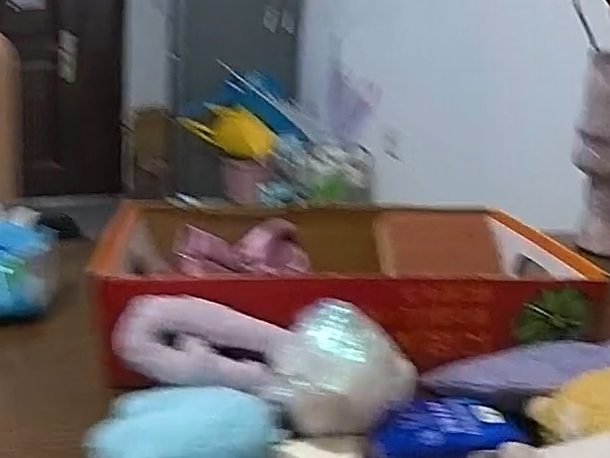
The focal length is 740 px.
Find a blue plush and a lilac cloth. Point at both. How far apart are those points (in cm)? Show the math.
Blue plush: pixel (165, 448), depth ≈ 32.0 cm
Lilac cloth: pixel (523, 372), depth ≈ 39.8 cm
Gap across the image ≈ 18.1 cm
Depth gap = 39.8 - 32.0 = 7.8 cm
Straight-line distance = √(gap across the image² + depth gap²) = √(18.1² + 7.8²) = 19.7 cm
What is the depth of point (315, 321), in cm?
36.0
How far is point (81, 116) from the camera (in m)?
4.558
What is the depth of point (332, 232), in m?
0.653
